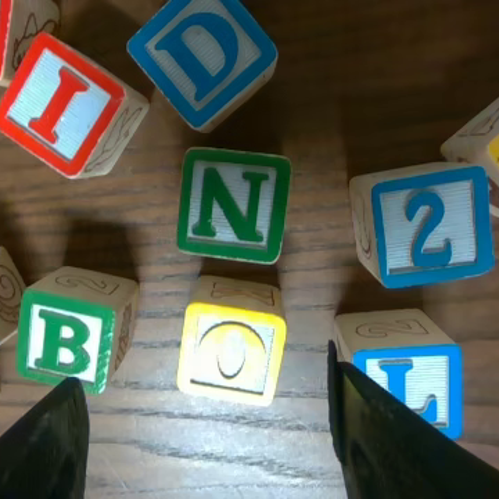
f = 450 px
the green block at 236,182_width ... 2.9 centimetres.
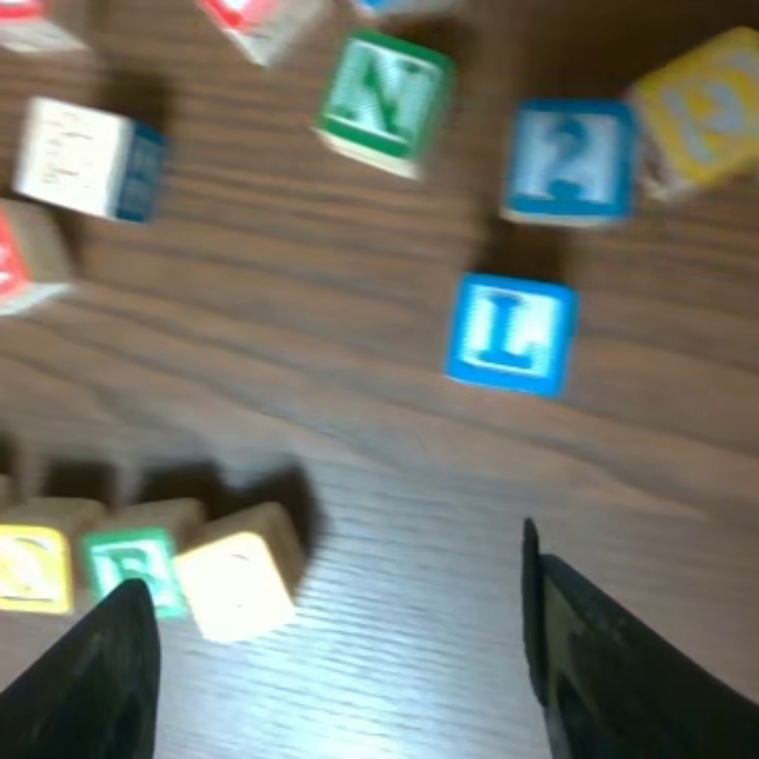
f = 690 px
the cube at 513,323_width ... 3.1 centimetres.
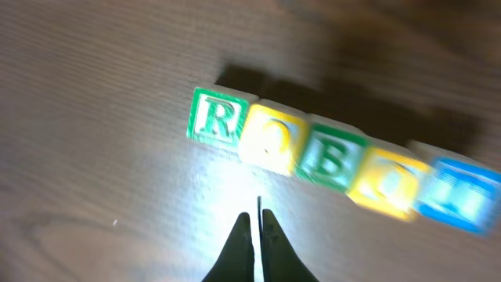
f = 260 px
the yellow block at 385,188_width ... 2.9 centimetres.
